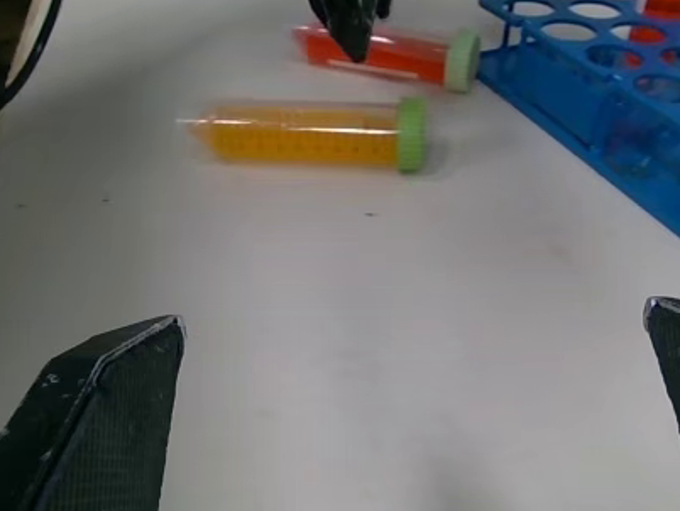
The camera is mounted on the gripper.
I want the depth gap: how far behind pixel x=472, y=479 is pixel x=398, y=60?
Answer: 17.7 cm
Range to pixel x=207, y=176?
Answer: 32.2 cm
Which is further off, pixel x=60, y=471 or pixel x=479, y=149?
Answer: pixel x=479, y=149
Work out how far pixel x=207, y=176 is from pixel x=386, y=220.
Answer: 9.0 cm
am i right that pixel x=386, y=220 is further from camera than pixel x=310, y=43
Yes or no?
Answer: no
